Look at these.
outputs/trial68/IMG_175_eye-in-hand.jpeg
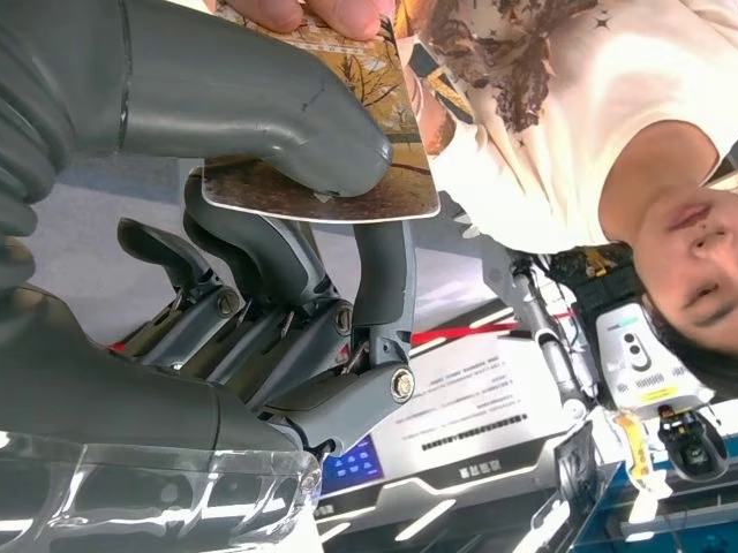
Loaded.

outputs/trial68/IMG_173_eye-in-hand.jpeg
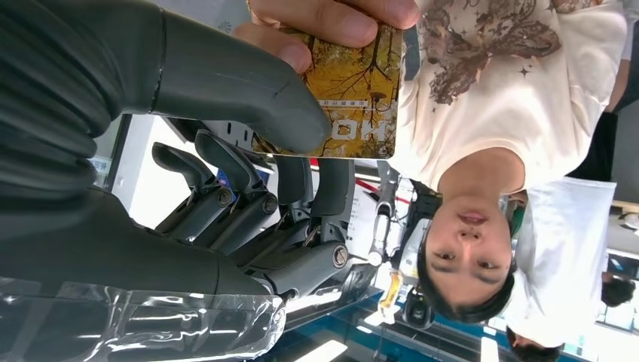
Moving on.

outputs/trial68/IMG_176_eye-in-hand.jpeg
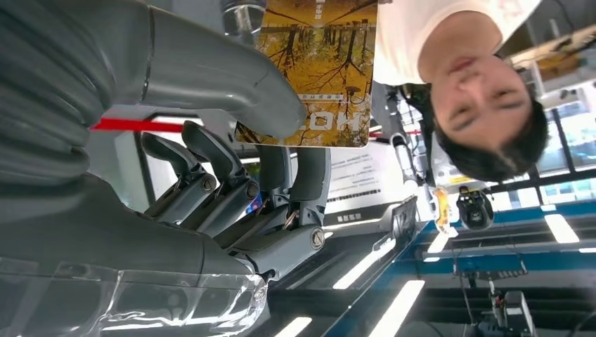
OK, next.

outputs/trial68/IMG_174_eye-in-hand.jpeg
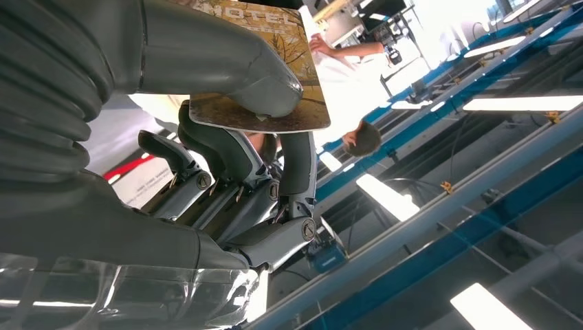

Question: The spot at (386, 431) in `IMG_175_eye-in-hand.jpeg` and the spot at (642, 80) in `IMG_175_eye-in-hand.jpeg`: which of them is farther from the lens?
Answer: the spot at (386, 431) in `IMG_175_eye-in-hand.jpeg`

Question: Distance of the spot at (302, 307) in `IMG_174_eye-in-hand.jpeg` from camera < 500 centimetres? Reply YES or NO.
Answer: YES

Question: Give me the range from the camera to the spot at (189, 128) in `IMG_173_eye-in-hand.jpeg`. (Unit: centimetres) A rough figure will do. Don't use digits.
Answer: one hundred eighteen centimetres

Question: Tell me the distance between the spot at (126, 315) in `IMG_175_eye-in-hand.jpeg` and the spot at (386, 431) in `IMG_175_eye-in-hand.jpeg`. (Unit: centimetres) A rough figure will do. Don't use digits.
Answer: three hundred eighty-eight centimetres

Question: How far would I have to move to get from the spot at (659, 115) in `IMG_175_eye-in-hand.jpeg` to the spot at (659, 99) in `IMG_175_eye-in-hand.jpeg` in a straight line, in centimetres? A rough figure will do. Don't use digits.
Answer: two centimetres

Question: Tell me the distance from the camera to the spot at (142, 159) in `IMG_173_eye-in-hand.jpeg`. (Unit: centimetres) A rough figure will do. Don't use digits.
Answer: two hundred eighty-three centimetres

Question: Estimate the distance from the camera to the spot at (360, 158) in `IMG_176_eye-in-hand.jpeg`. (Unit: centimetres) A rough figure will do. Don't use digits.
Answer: six hundred twenty-eight centimetres

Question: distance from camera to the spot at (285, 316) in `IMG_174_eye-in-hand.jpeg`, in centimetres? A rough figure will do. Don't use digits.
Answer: two hundred forty centimetres

